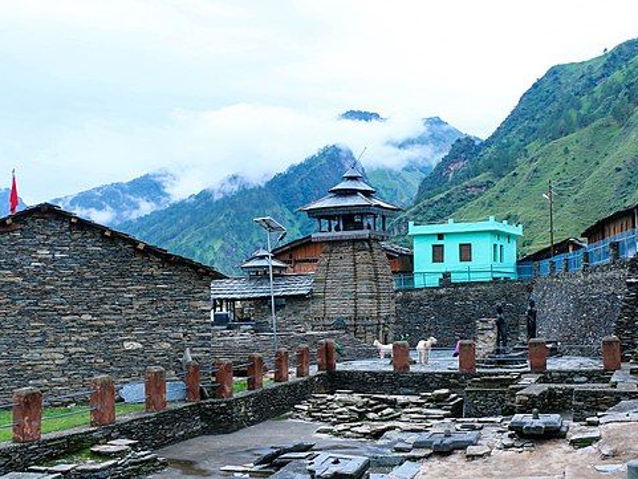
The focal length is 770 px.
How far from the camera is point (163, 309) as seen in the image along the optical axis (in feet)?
70.7

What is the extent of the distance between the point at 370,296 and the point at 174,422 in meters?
22.0

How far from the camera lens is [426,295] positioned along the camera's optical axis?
44.0m

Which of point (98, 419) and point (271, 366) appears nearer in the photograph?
point (98, 419)

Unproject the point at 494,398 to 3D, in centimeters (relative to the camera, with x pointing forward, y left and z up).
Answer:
(1995, -463, -420)

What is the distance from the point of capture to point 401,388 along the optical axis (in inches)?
922

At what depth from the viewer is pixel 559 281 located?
34486 mm

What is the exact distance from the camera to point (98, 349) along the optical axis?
20821 mm

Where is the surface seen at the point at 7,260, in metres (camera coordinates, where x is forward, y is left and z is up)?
(20.11, 8.02, -0.56)

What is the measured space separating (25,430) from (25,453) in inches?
14.7

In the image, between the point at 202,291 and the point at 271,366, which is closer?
the point at 202,291

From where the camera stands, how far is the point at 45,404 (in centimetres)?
1991

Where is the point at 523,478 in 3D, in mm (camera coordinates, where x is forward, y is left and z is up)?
(10526, -2857, -3340)

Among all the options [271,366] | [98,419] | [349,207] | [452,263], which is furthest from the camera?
[452,263]

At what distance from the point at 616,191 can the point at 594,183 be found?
3.40m

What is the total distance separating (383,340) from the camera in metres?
38.7

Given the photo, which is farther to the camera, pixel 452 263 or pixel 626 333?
pixel 452 263

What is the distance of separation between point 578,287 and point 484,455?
63.3ft

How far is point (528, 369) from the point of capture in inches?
835

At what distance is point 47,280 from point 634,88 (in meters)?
67.3

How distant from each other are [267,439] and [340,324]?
20561 millimetres

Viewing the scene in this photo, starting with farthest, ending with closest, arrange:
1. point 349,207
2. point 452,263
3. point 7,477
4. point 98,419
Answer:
point 452,263, point 349,207, point 98,419, point 7,477

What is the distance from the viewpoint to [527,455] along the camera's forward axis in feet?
40.1
